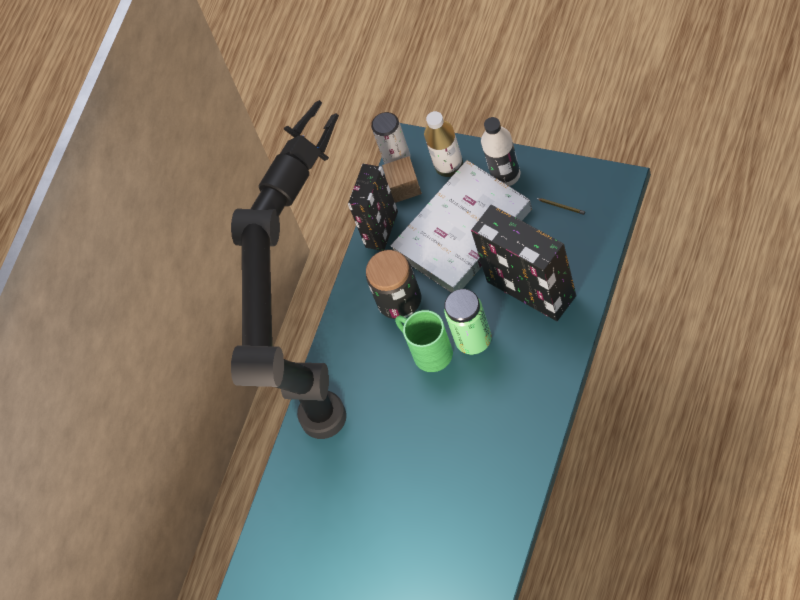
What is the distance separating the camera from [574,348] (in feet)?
12.821

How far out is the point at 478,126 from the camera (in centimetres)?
497.4

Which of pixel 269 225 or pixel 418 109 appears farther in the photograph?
pixel 418 109

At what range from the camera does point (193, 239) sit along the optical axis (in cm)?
426.5

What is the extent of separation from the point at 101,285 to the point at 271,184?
14.85 inches

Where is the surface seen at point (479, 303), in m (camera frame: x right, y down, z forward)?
(0.141, 0.006, 3.836)

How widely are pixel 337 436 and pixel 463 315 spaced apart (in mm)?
327

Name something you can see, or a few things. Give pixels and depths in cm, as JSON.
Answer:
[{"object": "book", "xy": [452, 223], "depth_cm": 403.9}, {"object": "bottle", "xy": [500, 152], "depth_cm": 399.1}]

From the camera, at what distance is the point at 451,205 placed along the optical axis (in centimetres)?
405.8

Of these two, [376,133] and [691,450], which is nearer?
[376,133]

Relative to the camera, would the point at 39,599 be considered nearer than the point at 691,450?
Yes

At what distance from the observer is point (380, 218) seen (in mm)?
4021

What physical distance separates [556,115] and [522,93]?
104 mm

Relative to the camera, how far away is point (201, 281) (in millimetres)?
4344

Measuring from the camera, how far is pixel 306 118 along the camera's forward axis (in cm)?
387.2

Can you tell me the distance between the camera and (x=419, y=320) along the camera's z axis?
390.7cm

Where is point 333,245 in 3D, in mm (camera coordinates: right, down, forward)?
(-151, -124, 4895)

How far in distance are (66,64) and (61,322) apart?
1.626 meters
